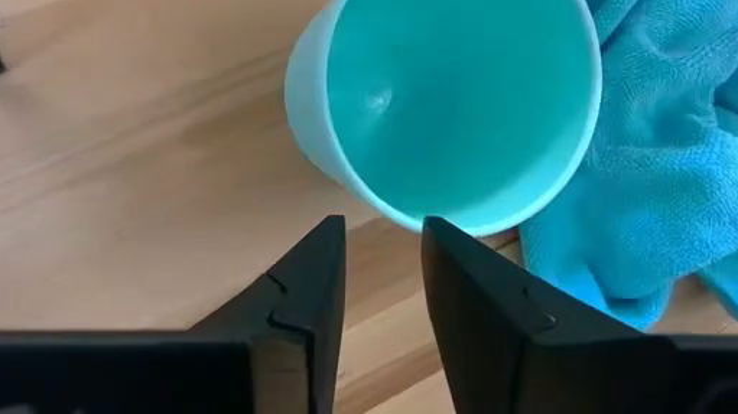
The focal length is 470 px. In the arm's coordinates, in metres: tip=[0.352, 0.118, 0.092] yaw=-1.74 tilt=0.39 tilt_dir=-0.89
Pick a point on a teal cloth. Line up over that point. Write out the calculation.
Teal cloth: pixel (685, 140)
Where the gripper would land: (308, 186)
Error right in the picture ≈ 0.171 m
Error up in the picture ≈ 0.019 m
Picture right, in the arm's axes = (cos(yaw), sin(yaw)) = (cos(-1.74), sin(-1.74)) = (-0.168, -0.986)
Picture up, in the arm's axes = (-sin(yaw), cos(yaw)) = (0.986, -0.168)
Move = error right × picture right + error up × picture up = 0.171 × (-0.168, -0.986) + 0.019 × (0.986, -0.168) = (-0.010, -0.172) m
Goal = tip + move = (0.352, 0.118) + (-0.010, -0.172) = (0.342, -0.054) m
Length of the move = √((-0.010)² + (-0.172)²) = 0.172 m
Lined up to begin with (within 0.02 m)? 0.172 ≥ 0.02, so no
